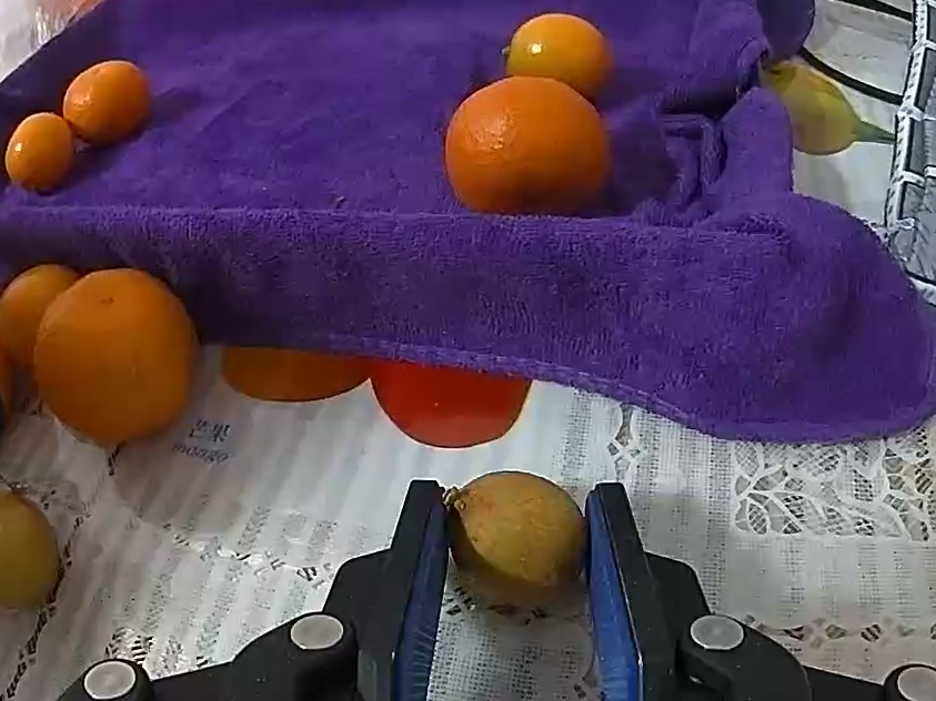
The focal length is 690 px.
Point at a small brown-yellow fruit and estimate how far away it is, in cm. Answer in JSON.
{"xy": [517, 535], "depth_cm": 10.7}
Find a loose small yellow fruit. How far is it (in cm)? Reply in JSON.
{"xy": [7, 548], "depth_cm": 11.2}
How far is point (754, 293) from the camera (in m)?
0.126
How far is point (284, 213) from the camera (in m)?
0.145
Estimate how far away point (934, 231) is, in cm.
14.7
